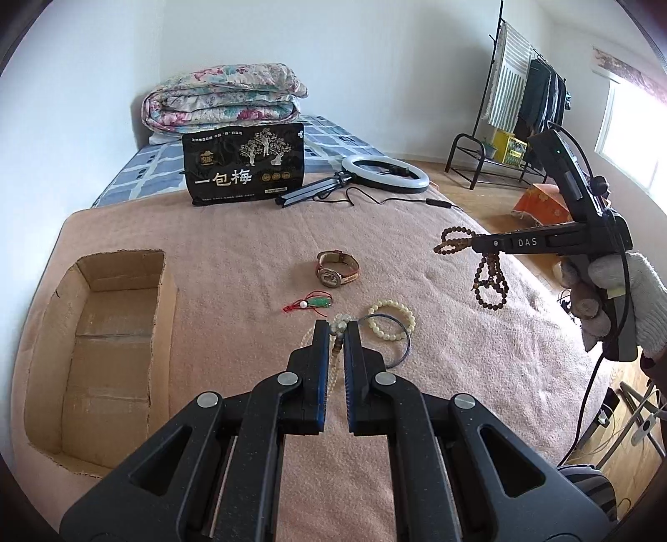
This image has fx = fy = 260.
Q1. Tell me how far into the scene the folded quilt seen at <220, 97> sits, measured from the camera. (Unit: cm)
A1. Approximately 83.6 cm

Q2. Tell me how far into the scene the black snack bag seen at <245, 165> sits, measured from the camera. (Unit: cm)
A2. Approximately 44.3 cm

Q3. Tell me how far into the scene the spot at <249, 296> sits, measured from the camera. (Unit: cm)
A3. Approximately 31.0 cm

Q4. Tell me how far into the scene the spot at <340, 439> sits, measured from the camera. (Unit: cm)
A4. Approximately 19.7 cm

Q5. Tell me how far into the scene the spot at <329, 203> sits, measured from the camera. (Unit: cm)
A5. Approximately 52.0 cm

